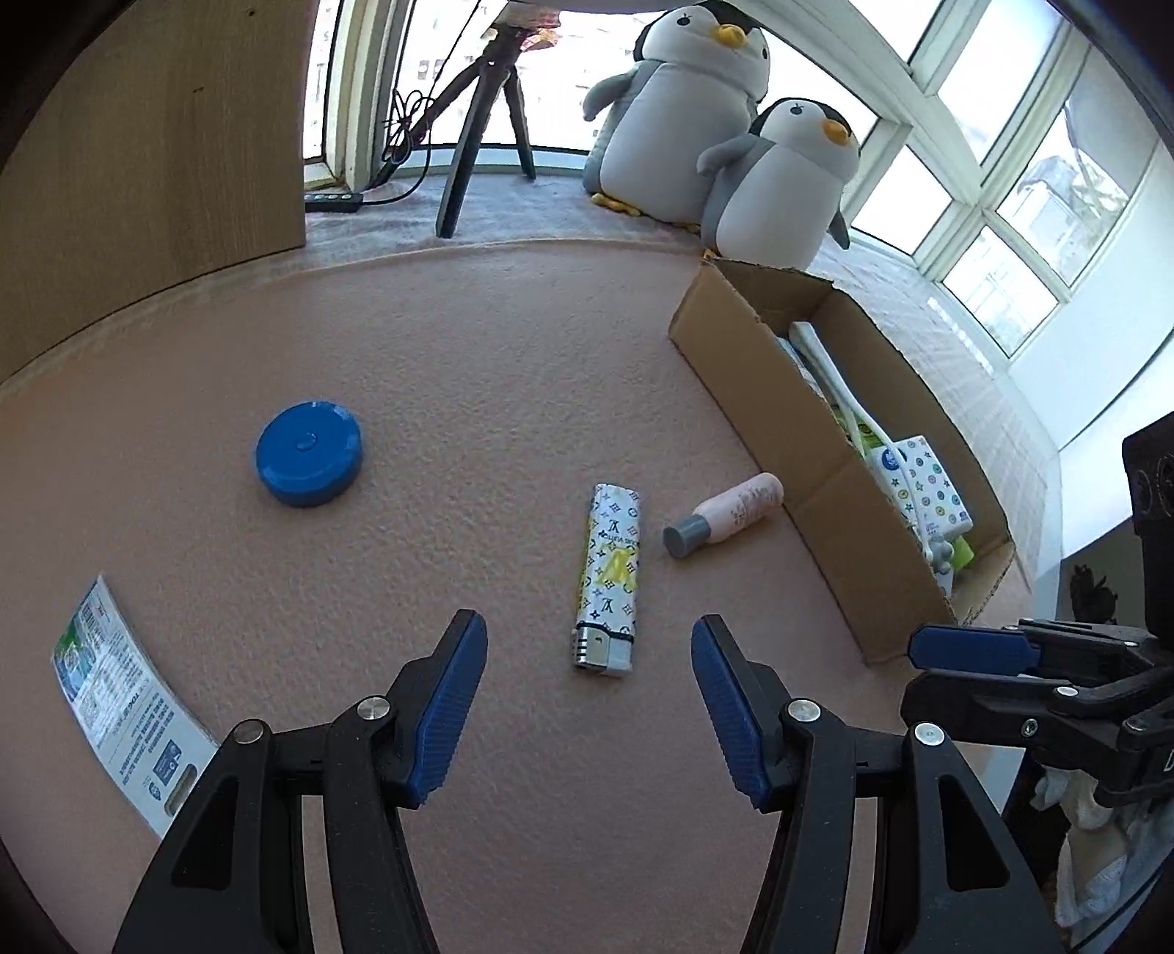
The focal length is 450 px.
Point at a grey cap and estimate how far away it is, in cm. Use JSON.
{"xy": [687, 534], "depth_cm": 19.2}
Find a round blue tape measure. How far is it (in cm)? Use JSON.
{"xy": [312, 448], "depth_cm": 16.3}
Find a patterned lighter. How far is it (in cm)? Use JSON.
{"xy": [605, 624], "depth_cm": 16.4}
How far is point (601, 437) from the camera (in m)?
0.226
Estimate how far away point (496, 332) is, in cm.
24.7
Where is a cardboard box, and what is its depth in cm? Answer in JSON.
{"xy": [735, 306], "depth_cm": 22.5}
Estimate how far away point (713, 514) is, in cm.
19.8
